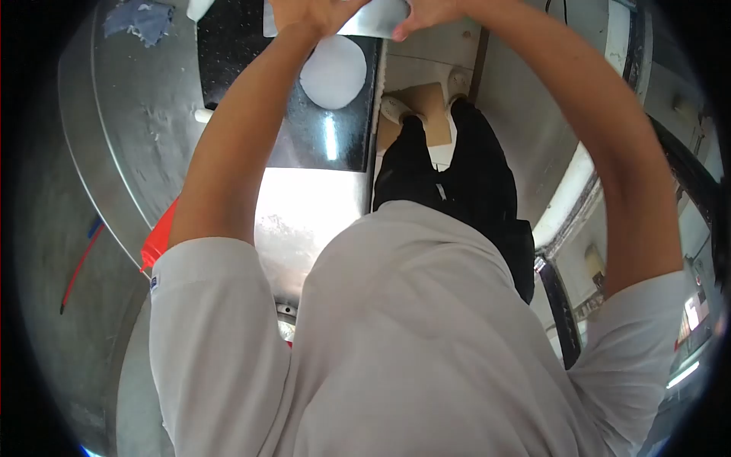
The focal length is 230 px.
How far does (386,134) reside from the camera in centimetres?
133.7

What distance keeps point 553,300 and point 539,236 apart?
190 millimetres

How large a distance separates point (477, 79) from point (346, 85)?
0.971 m

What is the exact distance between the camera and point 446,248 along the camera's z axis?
0.325 metres

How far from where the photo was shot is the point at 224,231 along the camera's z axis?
0.139 m

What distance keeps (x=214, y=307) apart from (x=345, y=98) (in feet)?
1.075

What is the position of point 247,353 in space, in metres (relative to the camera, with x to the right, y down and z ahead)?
(-0.076, 0.072, 0.112)

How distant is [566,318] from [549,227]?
25.5 cm

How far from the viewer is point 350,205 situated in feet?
2.030

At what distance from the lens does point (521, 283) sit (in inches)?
13.51

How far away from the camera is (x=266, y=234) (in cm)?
57.4

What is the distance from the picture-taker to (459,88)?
3.098ft

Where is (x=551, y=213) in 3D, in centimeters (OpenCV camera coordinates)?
(46.9, -5.4, 48.3)

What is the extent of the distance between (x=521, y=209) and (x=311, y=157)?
0.588 m

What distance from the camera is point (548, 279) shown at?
1.751 ft

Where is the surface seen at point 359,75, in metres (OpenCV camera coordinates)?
(-0.021, -0.233, 0.285)

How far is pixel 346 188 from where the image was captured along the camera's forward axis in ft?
2.127
